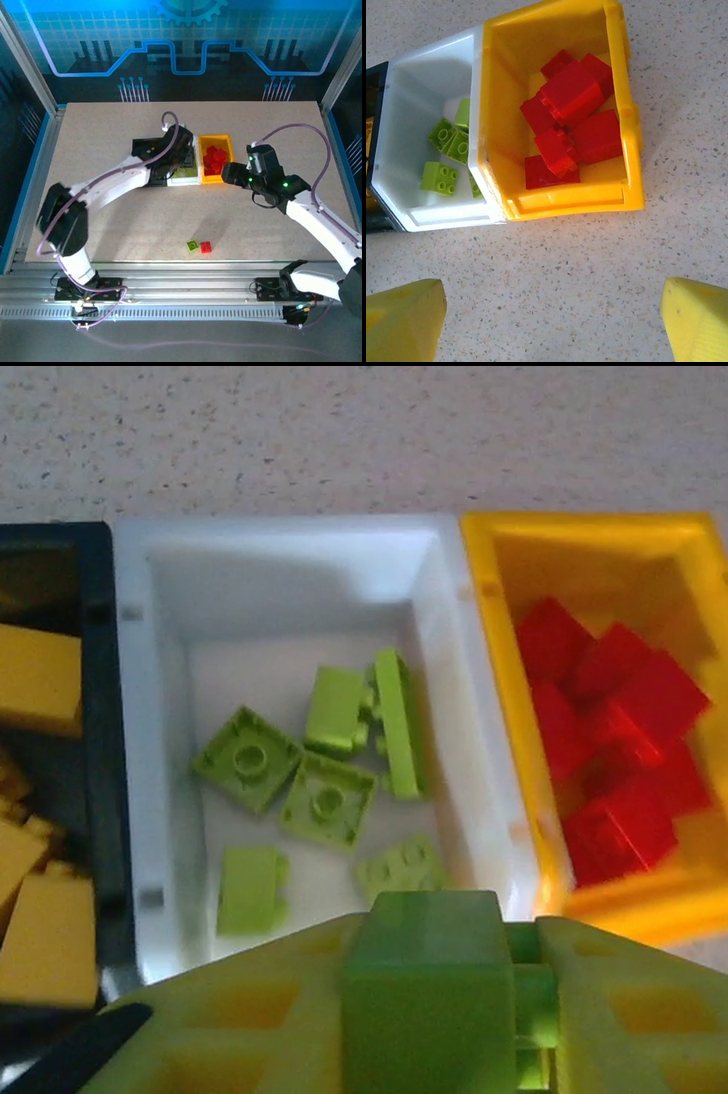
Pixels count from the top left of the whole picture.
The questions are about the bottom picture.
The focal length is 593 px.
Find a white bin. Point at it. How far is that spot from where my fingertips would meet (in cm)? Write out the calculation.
Where the fingertips would meet: pixel (455, 946), depth ≈ 9.3 cm
White bin: pixel (265, 534), depth ≈ 20.4 cm
Forward = object depth - fingertip depth = 20.4 - 9.3 = 11.1 cm
Right of the fingertips ≈ -6.4 cm
Down from the fingertips ≈ -10.2 cm
Total distance = √(forward² + right² + down²) = √(11.1² + (-6.4)² + (-10.2)²) = 16.4 cm
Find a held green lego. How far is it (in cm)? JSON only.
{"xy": [425, 950], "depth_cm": 7.1}
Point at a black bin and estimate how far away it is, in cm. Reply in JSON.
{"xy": [98, 744], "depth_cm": 17.2}
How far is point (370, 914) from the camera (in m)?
0.086
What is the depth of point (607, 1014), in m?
0.062
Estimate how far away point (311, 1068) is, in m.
0.054
